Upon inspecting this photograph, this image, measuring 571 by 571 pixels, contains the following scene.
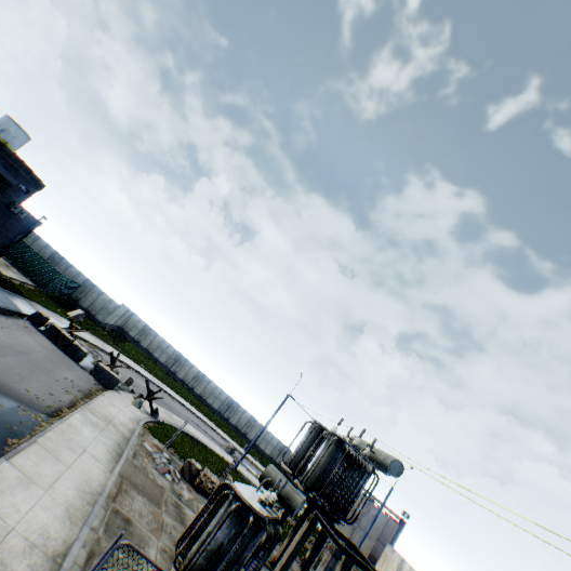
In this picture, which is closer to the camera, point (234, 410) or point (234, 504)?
point (234, 504)

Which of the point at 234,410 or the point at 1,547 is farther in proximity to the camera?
the point at 234,410

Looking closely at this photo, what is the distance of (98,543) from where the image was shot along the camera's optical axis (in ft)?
29.7

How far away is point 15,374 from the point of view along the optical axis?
13978mm

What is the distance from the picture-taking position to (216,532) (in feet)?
33.4

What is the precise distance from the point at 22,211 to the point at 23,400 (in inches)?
711

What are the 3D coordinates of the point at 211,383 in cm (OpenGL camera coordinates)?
(-1187, -1534, -5432)

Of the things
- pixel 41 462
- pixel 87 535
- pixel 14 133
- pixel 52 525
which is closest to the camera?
pixel 52 525

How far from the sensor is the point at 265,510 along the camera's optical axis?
11212 millimetres

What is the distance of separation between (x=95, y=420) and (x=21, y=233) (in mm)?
19896

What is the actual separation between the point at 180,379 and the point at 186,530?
146 feet

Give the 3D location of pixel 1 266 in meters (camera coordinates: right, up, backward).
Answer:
(-24.30, 1.61, -28.25)

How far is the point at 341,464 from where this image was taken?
16163mm

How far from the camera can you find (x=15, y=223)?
25496mm

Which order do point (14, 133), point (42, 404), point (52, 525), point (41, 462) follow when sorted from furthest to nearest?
point (14, 133)
point (42, 404)
point (41, 462)
point (52, 525)

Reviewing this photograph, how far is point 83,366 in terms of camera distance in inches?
890

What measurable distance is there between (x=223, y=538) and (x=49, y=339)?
59.6 feet

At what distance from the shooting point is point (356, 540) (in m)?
38.2

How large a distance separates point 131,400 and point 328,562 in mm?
16783

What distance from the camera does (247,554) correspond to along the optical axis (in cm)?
1154

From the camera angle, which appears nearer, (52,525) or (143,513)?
(52,525)

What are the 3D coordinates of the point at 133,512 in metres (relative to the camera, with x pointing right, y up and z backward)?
(-5.17, -7.63, -11.66)

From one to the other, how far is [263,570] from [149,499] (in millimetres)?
6800
